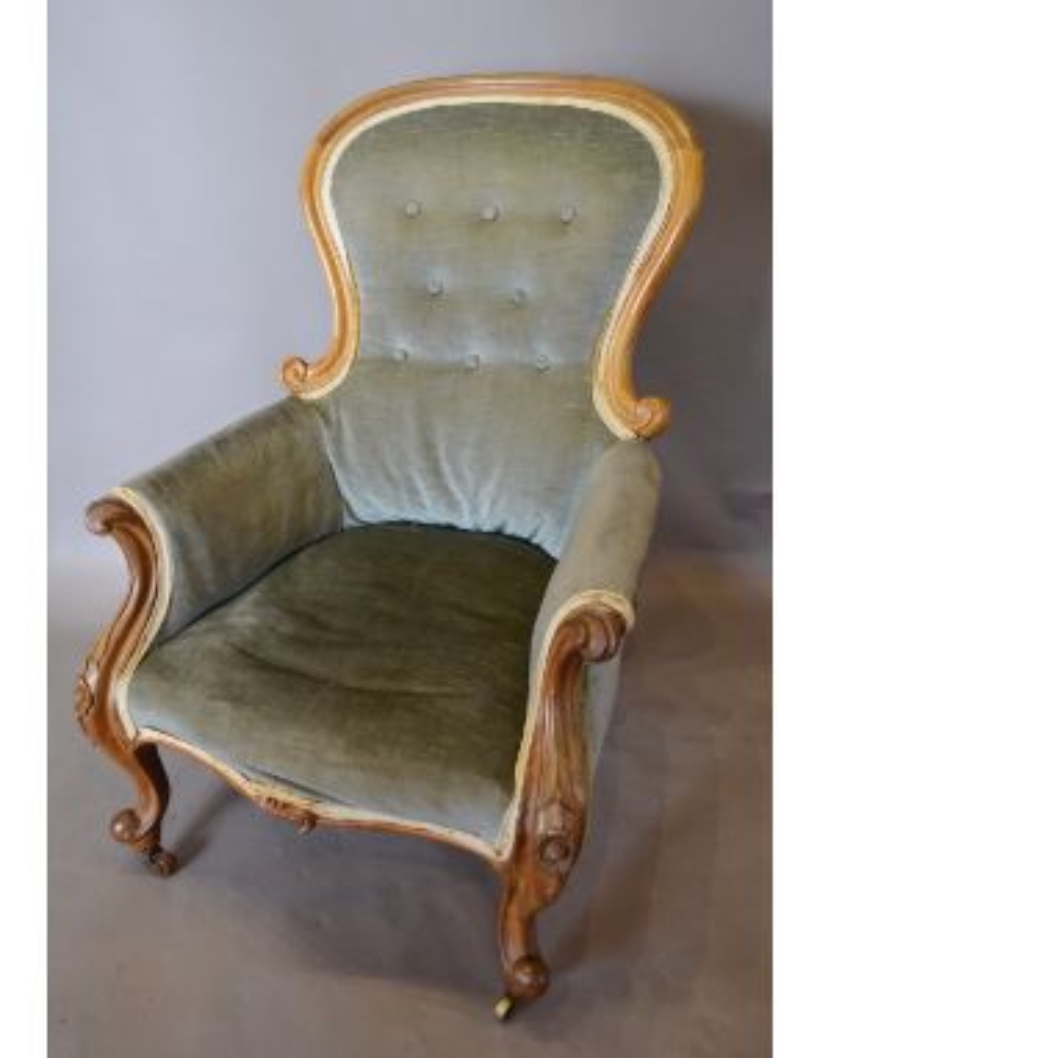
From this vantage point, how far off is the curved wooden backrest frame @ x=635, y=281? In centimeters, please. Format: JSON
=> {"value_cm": 176}
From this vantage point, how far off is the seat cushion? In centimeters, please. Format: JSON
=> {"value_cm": 154}
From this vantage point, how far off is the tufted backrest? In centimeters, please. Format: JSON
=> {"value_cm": 184}
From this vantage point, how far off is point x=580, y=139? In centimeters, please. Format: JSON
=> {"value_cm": 176}
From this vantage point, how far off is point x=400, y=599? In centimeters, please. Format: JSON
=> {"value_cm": 168}
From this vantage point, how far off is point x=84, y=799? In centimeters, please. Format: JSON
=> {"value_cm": 187}
